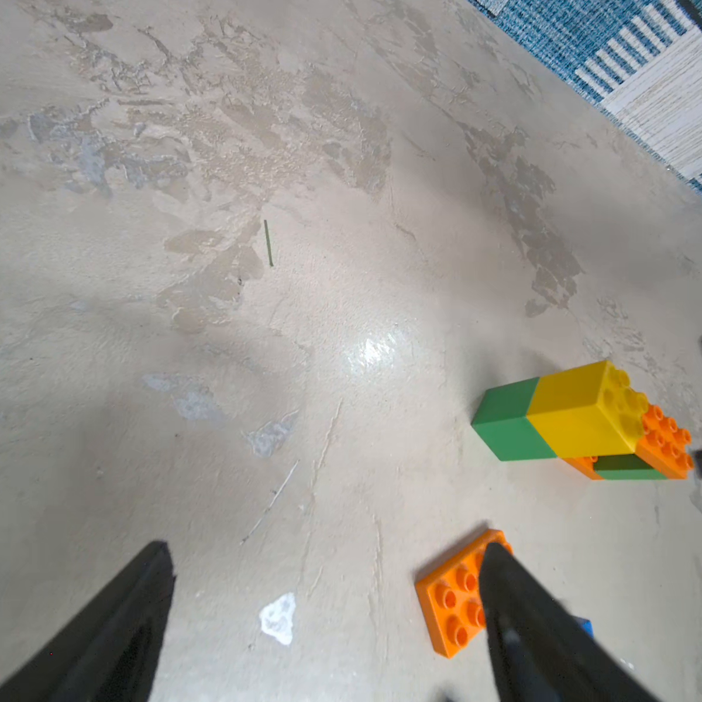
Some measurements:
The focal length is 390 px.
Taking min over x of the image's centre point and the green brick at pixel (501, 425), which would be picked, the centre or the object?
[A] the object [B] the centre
B
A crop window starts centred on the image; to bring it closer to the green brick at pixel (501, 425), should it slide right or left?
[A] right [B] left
A
